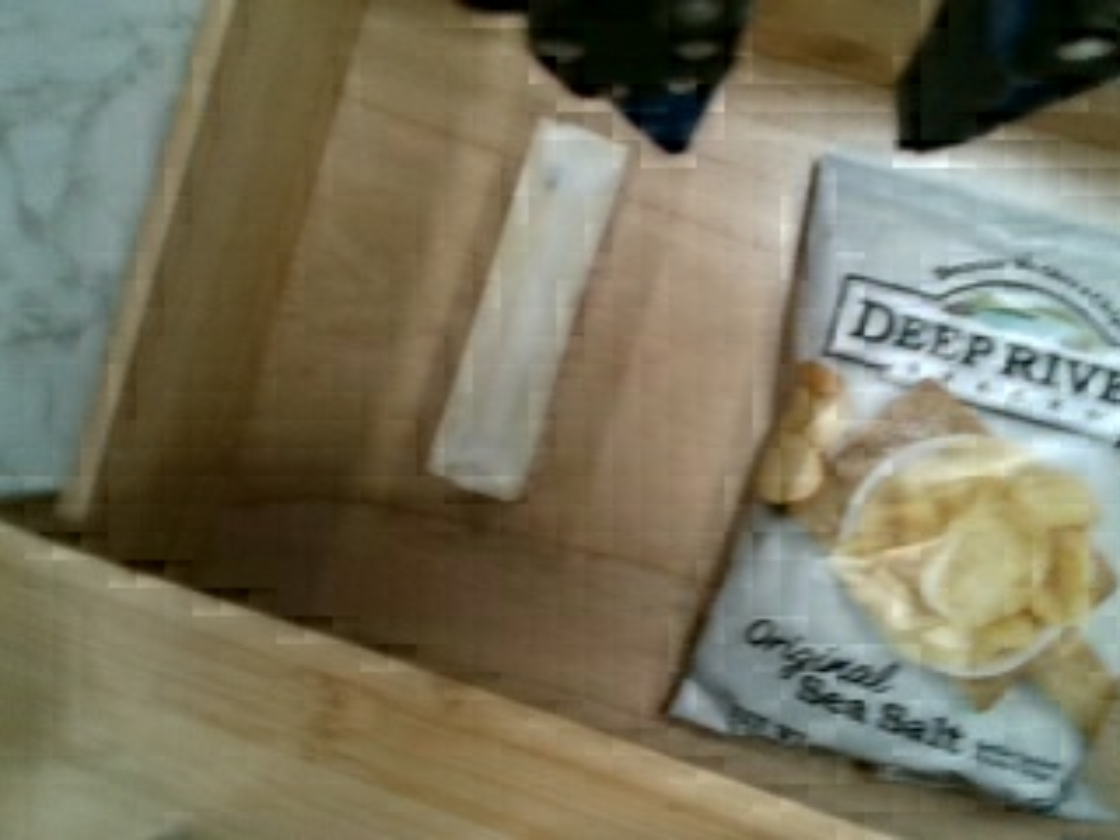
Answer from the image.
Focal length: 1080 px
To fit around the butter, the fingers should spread 1.2 in.
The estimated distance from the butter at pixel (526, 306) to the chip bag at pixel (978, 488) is 5.7 in.
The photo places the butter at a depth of 13.2 in.
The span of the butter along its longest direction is 4.6 in.
